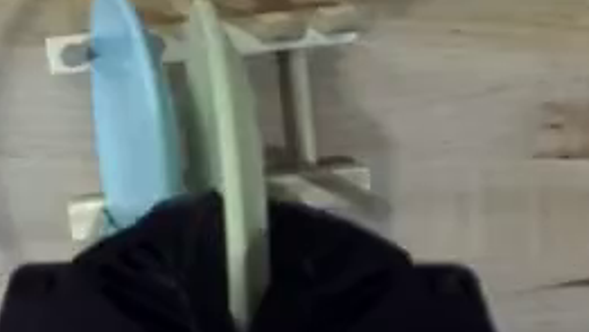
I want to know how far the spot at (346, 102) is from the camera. ~36.2 cm.
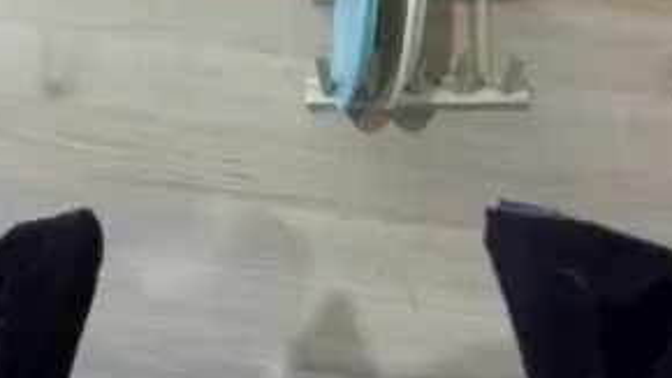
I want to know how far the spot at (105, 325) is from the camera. ~48.3 cm.
